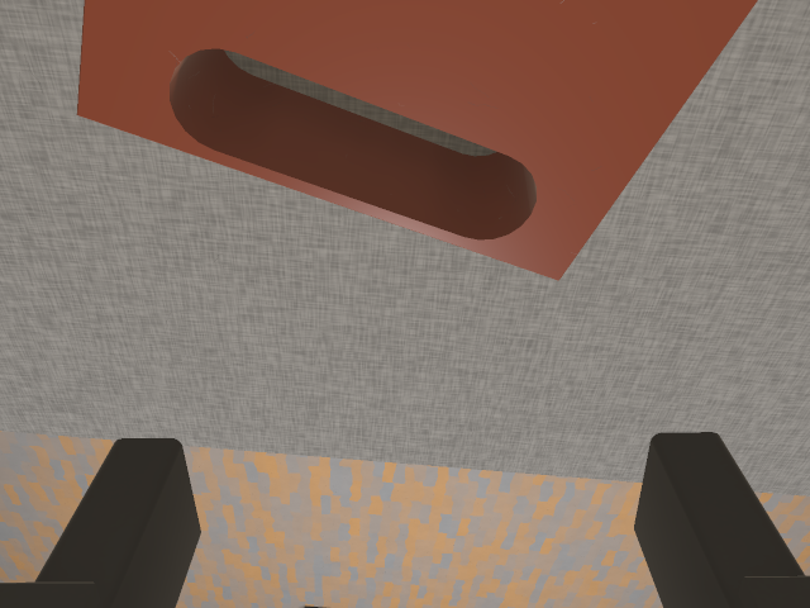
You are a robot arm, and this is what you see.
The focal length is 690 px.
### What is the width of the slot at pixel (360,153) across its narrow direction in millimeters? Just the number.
36

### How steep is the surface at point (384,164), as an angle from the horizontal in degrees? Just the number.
90

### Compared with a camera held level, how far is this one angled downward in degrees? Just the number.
48

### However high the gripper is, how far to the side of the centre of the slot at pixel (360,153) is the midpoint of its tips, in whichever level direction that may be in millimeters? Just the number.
32

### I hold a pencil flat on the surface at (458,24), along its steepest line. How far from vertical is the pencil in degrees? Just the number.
90

